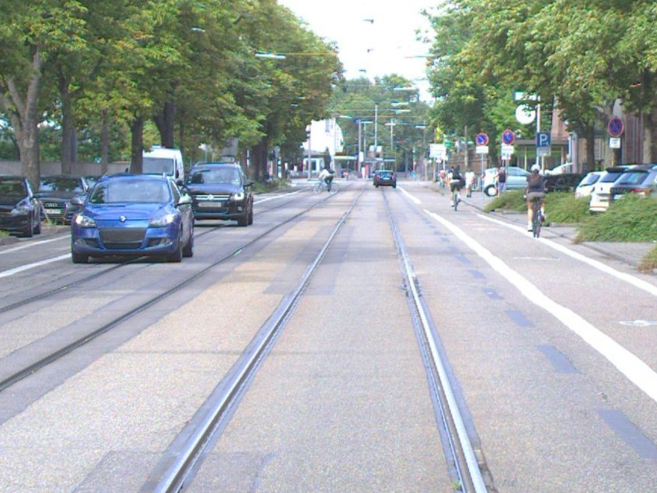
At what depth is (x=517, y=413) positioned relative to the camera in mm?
16455

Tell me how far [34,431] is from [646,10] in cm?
5649

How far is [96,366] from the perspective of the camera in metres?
20.0

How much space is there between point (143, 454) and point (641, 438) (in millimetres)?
3031

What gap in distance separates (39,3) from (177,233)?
15.4 m

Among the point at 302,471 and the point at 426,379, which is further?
the point at 426,379

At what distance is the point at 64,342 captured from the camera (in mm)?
22890

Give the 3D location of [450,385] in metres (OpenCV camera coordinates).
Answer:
(0.85, 0.97, 18.47)

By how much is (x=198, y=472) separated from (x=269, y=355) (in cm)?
830

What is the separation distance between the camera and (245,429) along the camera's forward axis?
15.3 m

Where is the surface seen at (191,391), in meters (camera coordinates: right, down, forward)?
(-0.92, 0.97, 17.74)

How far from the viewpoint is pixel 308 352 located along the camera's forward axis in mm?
21907

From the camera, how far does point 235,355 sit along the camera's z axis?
21.1 m

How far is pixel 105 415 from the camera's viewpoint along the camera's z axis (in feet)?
52.8

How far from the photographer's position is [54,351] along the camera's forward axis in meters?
21.9

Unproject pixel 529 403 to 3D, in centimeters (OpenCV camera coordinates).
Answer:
(133, 102, 1731)

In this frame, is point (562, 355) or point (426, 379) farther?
point (562, 355)

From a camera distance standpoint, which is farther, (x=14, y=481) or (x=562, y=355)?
(x=562, y=355)

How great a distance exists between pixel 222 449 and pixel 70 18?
5089cm

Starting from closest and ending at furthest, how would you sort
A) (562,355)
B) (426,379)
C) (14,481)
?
(14,481) < (426,379) < (562,355)

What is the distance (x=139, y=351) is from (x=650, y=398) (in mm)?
5325

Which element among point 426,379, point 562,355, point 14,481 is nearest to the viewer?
point 14,481

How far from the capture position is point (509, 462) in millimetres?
13746
